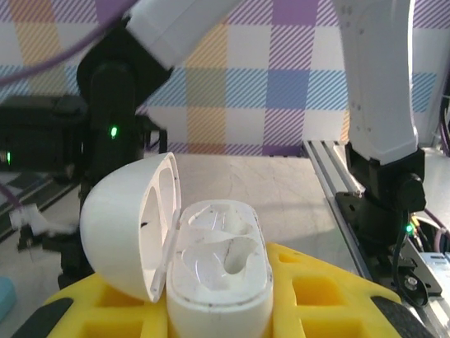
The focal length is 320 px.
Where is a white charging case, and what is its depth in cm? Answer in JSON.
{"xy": [218, 264], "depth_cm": 6.4}
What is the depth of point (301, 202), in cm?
53.0
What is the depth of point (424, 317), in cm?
34.3
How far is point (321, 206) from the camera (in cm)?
52.1
